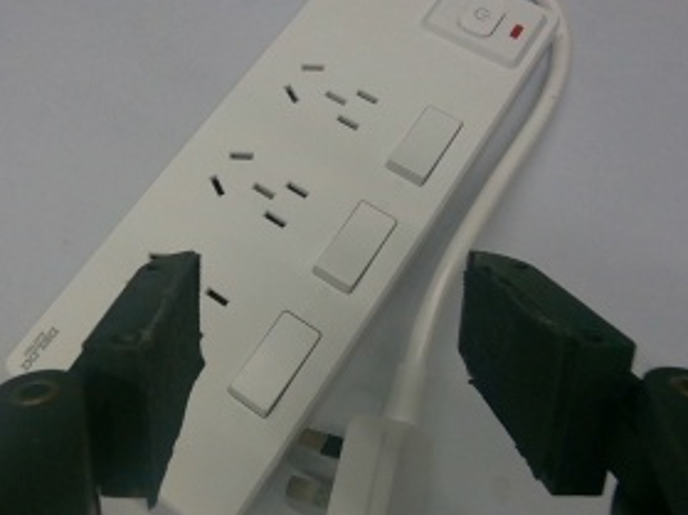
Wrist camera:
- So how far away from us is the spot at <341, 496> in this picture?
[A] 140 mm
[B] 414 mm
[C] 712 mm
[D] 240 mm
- A
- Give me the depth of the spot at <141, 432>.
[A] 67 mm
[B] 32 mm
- A
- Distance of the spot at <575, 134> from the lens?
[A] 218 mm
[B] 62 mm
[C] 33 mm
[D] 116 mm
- A
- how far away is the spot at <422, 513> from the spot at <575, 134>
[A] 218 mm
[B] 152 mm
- B
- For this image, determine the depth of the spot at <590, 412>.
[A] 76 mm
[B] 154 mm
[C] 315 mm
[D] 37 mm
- A
